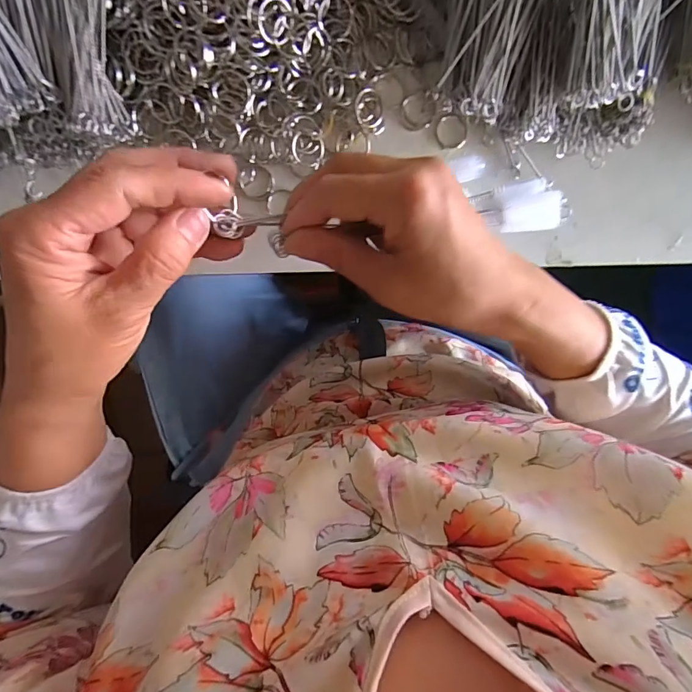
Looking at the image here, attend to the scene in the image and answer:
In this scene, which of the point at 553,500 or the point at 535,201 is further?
the point at 535,201

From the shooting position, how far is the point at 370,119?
1.044 ft

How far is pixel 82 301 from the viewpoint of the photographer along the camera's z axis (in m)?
0.17

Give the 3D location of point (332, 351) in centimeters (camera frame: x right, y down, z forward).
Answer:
(-1.2, 0.4, 36.7)

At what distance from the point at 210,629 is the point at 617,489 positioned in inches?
7.20

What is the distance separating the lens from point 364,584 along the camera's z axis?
0.582ft

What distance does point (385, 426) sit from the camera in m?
0.23

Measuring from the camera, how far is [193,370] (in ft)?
1.28

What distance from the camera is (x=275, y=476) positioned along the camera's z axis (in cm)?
22.4

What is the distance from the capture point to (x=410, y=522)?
0.637ft

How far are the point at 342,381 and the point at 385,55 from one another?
0.785ft

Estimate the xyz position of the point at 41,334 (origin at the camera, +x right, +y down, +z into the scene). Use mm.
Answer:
(-121, -4, 170)

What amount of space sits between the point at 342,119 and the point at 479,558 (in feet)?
0.96

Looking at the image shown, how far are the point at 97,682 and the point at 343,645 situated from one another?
111 millimetres

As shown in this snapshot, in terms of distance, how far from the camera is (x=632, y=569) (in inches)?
6.51

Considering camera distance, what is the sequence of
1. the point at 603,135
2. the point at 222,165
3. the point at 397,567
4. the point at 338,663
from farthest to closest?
the point at 603,135, the point at 222,165, the point at 397,567, the point at 338,663

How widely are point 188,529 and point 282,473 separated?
5.3cm

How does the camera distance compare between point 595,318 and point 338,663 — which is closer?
point 338,663

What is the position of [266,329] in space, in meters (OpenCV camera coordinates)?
(-0.078, -0.016, 0.417)

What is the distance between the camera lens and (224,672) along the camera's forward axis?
164 mm

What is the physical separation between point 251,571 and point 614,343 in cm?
21.6

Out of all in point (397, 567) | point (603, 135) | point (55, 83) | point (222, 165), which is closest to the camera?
point (397, 567)

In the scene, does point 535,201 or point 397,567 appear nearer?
point 397,567
